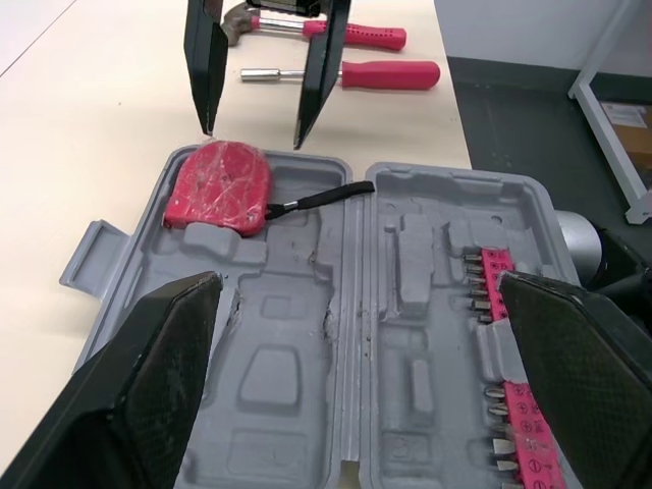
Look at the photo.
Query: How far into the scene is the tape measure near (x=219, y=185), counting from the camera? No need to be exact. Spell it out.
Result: Twenty-four centimetres
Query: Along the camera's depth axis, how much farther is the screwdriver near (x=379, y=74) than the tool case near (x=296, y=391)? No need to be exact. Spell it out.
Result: Sixteen centimetres
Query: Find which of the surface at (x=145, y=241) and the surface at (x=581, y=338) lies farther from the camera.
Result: The surface at (x=145, y=241)
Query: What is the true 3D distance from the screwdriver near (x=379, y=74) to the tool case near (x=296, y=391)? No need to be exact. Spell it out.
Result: Twenty-eight centimetres
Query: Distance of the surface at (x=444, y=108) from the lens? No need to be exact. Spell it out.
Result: Thirty-five centimetres
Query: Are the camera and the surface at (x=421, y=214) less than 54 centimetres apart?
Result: Yep
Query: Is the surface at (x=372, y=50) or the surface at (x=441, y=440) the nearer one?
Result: The surface at (x=441, y=440)
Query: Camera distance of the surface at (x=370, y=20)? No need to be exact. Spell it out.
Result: Forty-three centimetres
